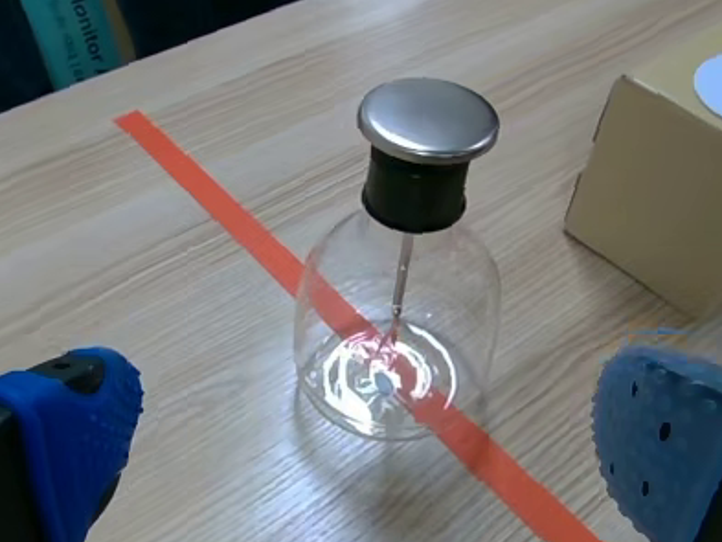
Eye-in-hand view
The camera's distance to point x=700, y=10 comes out to 25.5 inches.
The flask at pixel x=397, y=326 is at a depth of 11.6 inches.
In terms of distance to the camera, between point x=555, y=179 and point x=201, y=37 the larger belongs to point x=201, y=37.
Looking at point x=96, y=416 and point x=518, y=10, what sits nearer the lens is point x=96, y=416.
Measured from the camera, point x=11, y=226 is 17.2 inches away.
Seen from the camera, point x=98, y=24 lies at a depth of 24.1 inches.
